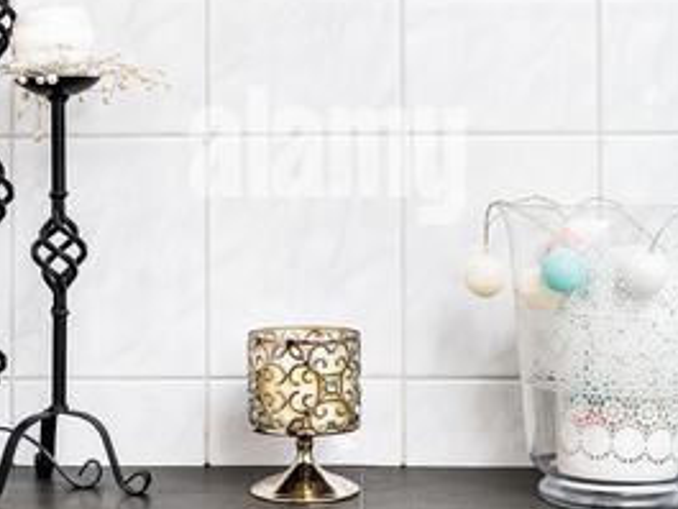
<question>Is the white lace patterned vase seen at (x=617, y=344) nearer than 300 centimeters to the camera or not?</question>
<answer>yes</answer>
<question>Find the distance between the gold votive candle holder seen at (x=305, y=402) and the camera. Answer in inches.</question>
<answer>It's about 72.2 inches away.</answer>
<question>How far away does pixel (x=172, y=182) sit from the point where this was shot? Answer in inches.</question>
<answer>Depth: 79.4 inches.</answer>
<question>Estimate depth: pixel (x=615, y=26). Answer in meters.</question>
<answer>Pixel (x=615, y=26) sits about 2.003 meters away.</answer>
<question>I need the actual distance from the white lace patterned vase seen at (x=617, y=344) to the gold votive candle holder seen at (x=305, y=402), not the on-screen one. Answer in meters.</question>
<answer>Approximately 0.297 meters.</answer>
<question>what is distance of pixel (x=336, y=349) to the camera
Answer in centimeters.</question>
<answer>Roughly 184.3 centimeters.</answer>
